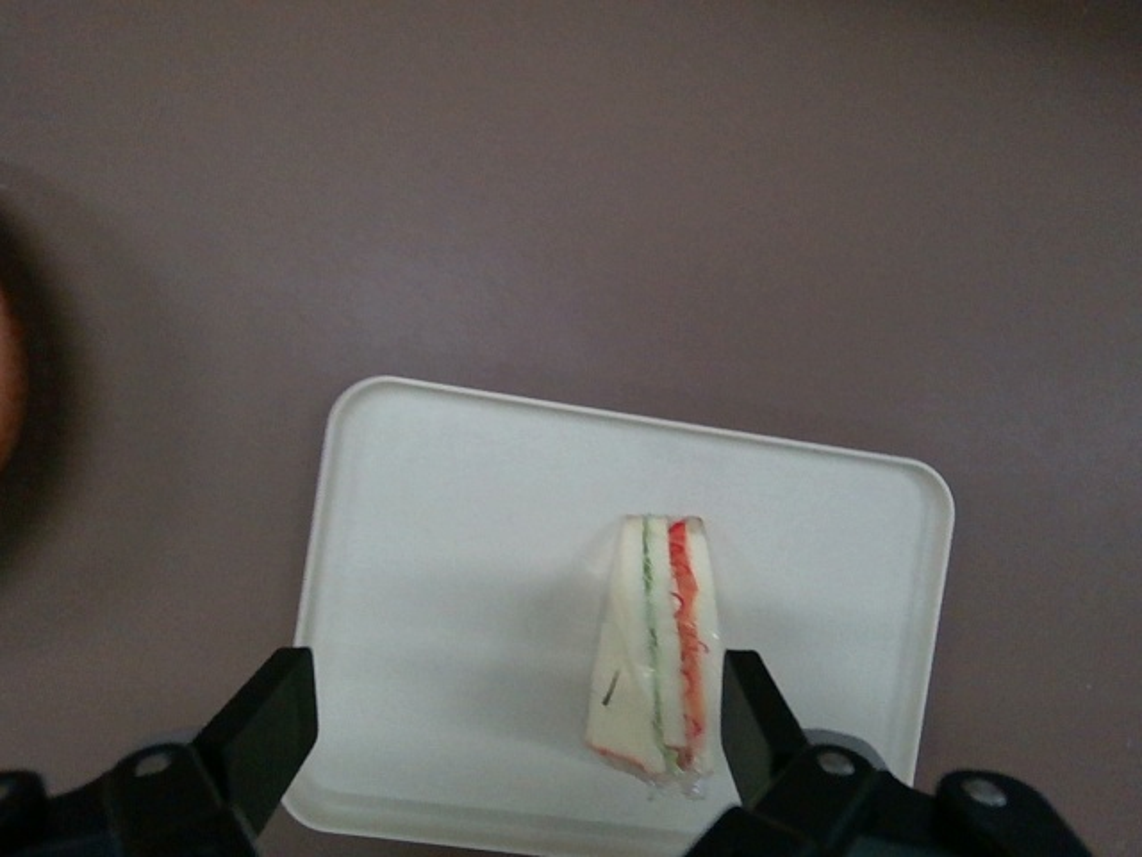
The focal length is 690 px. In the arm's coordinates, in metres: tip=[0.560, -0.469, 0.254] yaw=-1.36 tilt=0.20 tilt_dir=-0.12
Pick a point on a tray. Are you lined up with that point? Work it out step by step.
Tray: at (470, 509)
Spot straight below the gripper: (526, 536)
Offset right in the picture ≈ -0.032 m
Offset up in the picture ≈ 0.016 m
Picture right, in the arm's axes = (cos(yaw), sin(yaw)) = (cos(-1.36), sin(-1.36)) = (0.209, -0.978)
Picture up, in the arm's axes = (-sin(yaw), cos(yaw)) = (0.978, 0.209)
Move = offset right × picture right + offset up × picture up = -0.032 × (0.209, -0.978) + 0.016 × (0.978, 0.209) = (0.009, 0.035) m
New position = tip + move = (0.560, -0.469) + (0.009, 0.035) = (0.569, -0.434) m
Distance to move = √(0.009² + 0.035²) = 0.036 m
Lined up (within 0.02 m)? 0.036 ≥ 0.02, so no
